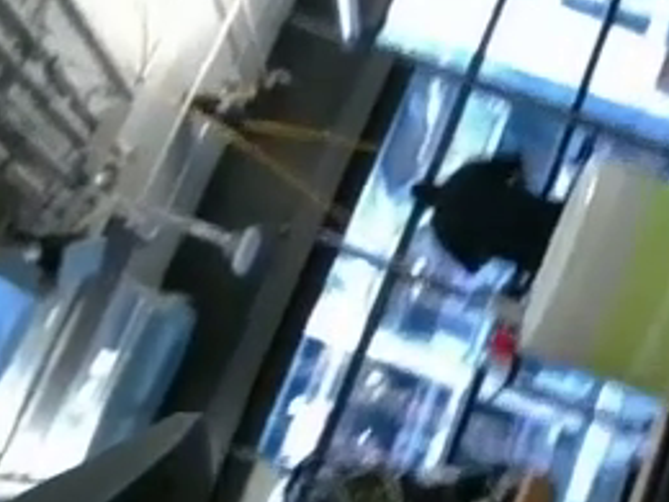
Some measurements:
Prompt: For this image, determine the depth of the spot at pixel (x=657, y=289). Measure in centimeters.
Response: 37 cm

Prompt: what depth is the spot at pixel (x=57, y=266) at
Measure in centimeters.
Response: 421 cm

Prompt: What's the camera depth reading for the spot at pixel (x=124, y=1), in centimeters?
Response: 433 cm

